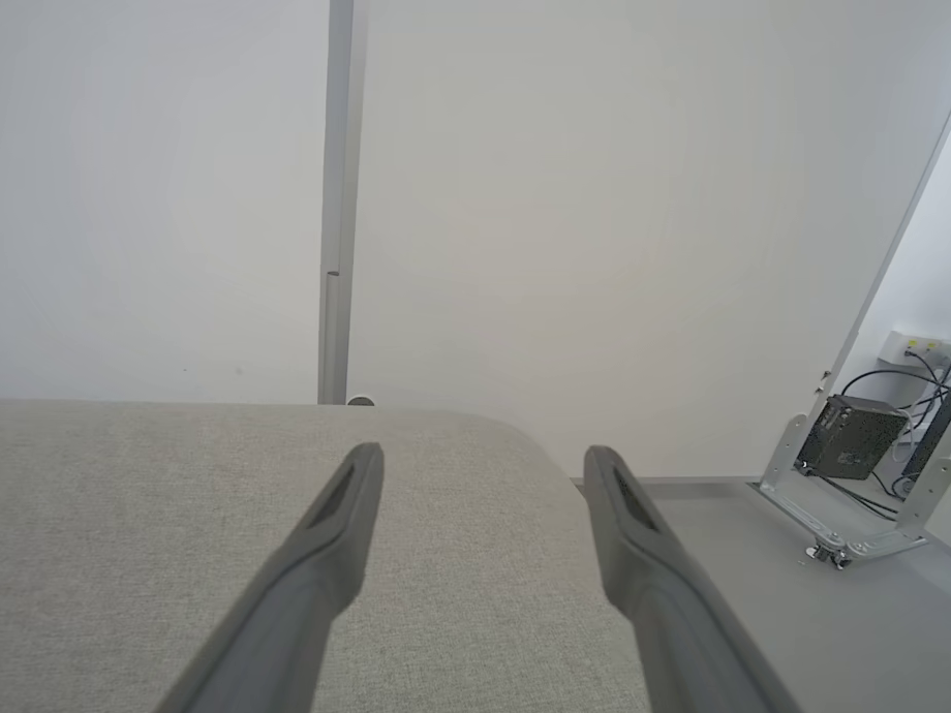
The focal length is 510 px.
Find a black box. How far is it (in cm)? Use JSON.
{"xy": [850, 433], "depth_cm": 123.8}
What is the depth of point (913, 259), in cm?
115.7
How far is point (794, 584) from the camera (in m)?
0.963
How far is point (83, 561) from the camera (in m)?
0.274
